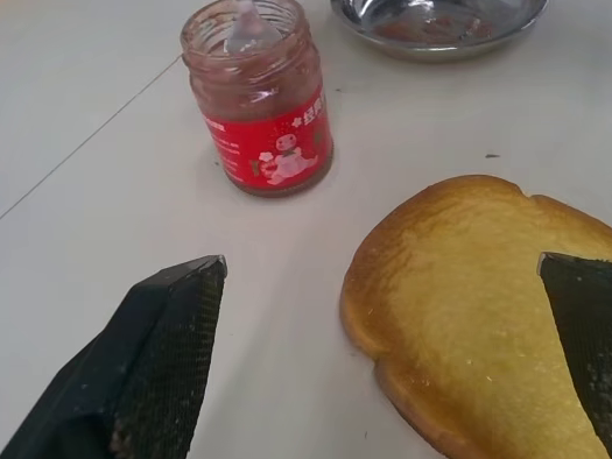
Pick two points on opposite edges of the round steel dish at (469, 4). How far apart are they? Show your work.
True size ≈ 13.7 cm
Opposite edges: (331, 4), (546, 4)
Size in the image = 546 - 331 = 215 px
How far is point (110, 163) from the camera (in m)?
0.265
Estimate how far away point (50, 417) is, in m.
0.055
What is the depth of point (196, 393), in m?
0.083
